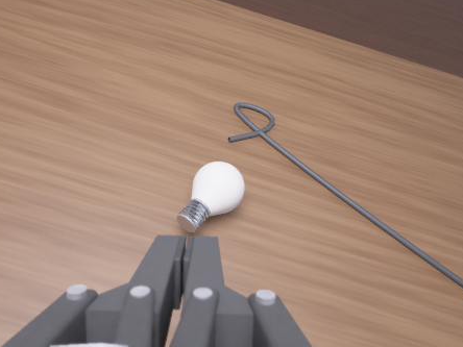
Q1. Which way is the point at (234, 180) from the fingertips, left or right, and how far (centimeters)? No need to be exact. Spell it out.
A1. Two centimetres right

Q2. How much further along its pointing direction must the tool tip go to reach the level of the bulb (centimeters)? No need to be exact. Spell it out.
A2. Twelve centimetres

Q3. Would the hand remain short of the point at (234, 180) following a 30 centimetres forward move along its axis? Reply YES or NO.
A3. NO

